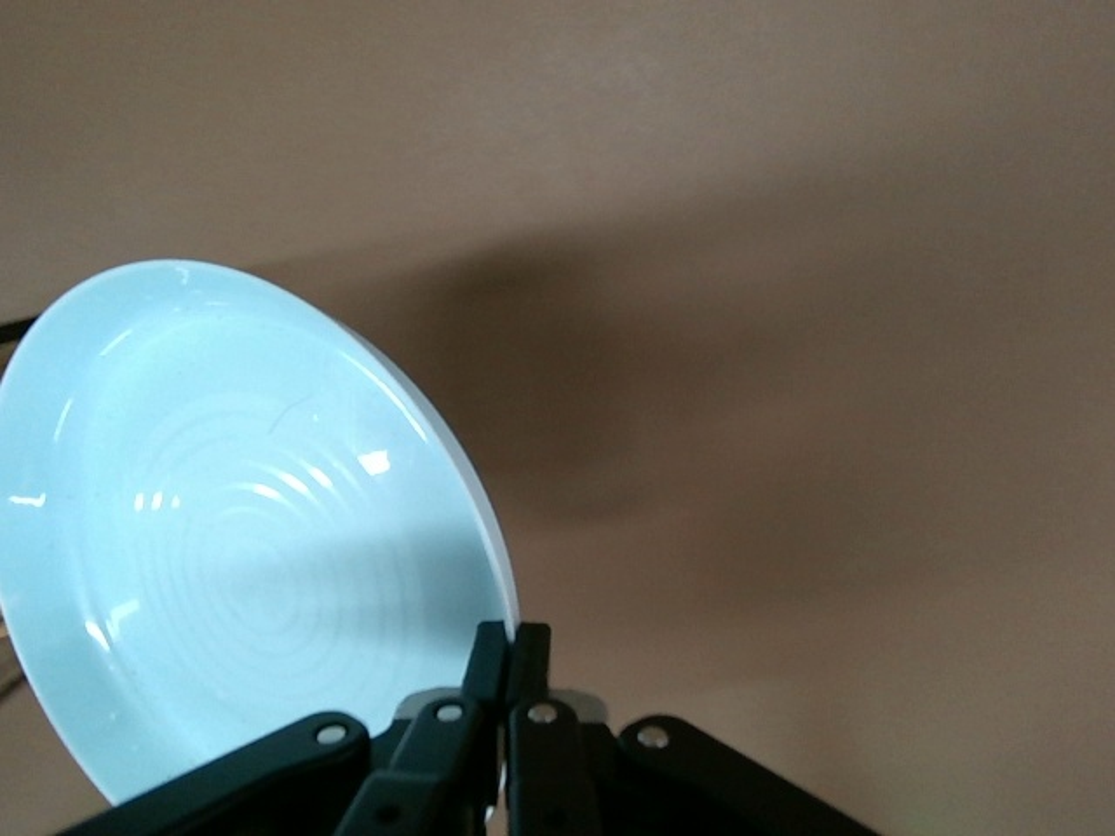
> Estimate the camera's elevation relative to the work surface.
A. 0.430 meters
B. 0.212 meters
A
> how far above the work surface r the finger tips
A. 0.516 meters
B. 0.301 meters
B
